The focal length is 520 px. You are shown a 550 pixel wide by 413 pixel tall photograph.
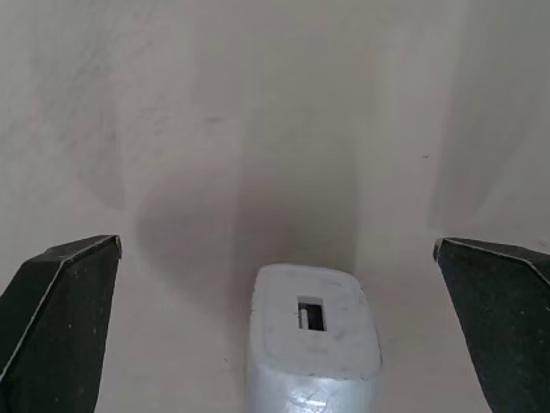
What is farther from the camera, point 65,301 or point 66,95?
point 66,95

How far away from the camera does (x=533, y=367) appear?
0.078m

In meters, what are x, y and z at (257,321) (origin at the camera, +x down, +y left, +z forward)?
(0.020, 0.003, 0.092)

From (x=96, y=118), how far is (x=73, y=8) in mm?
22

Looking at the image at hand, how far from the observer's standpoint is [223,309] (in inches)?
4.76

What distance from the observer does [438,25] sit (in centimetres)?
10.2

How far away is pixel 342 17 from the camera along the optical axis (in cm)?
10.1

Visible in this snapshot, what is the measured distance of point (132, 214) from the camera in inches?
4.47

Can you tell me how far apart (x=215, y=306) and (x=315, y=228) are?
1.17 inches

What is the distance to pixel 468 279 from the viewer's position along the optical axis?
9.5cm

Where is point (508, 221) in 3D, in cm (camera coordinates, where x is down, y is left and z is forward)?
(0.3, -5.0, 11.5)

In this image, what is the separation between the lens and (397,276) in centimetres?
11.8

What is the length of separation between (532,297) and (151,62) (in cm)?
7.9

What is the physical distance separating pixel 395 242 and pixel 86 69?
0.246 feet

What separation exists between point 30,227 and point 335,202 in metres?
0.068

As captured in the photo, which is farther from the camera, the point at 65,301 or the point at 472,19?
the point at 472,19

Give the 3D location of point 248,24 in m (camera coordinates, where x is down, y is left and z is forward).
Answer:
(-0.035, 0.005, 0.101)

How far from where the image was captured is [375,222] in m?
0.114

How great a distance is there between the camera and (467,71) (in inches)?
4.12

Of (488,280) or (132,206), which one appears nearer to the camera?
(488,280)
